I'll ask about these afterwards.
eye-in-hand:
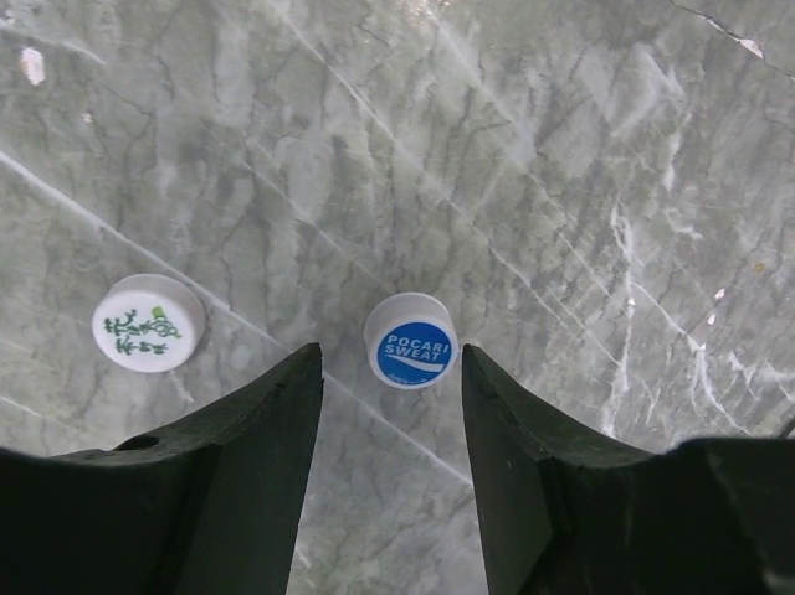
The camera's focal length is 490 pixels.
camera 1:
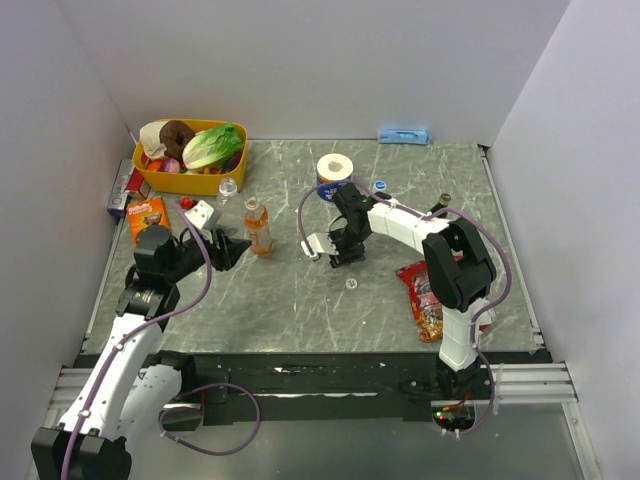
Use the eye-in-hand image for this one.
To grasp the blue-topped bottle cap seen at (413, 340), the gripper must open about 2.9 centimetres.
